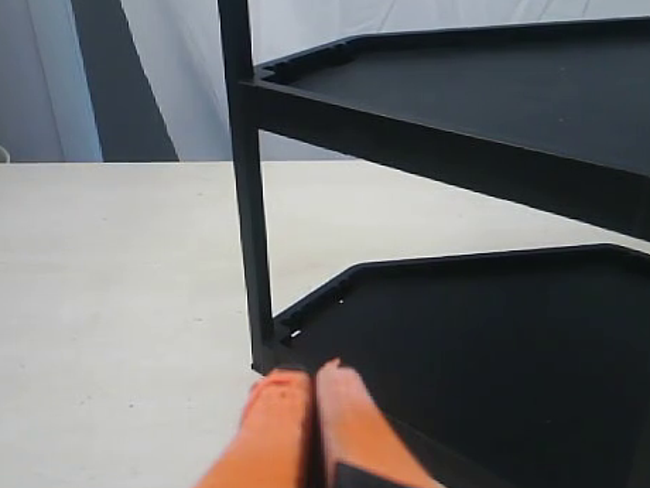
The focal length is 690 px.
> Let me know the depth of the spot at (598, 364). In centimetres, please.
42 centimetres.
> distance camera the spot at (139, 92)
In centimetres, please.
111 centimetres.
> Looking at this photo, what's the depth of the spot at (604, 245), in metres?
0.54 metres.
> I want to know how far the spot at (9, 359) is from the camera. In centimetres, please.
45 centimetres.
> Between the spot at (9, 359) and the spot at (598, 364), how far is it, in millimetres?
368 millimetres.
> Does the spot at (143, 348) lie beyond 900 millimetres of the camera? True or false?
False.
